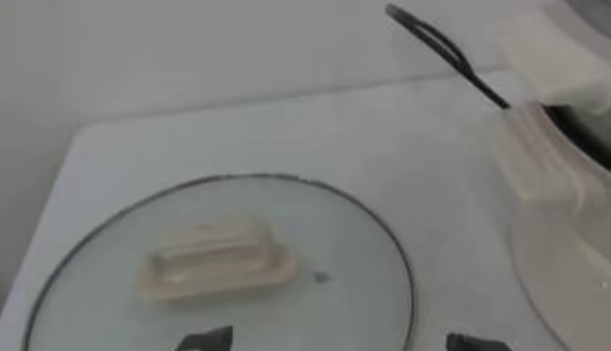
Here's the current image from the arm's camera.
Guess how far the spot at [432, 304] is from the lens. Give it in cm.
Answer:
About 37.4 centimeters.
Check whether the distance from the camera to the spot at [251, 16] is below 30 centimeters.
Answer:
No.
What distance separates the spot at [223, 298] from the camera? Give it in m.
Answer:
About 0.387 meters.
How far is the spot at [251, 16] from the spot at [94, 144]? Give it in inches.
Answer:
About 8.4 inches.
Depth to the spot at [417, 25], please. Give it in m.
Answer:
About 0.575 meters.
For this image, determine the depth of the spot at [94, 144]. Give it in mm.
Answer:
About 572 millimeters.
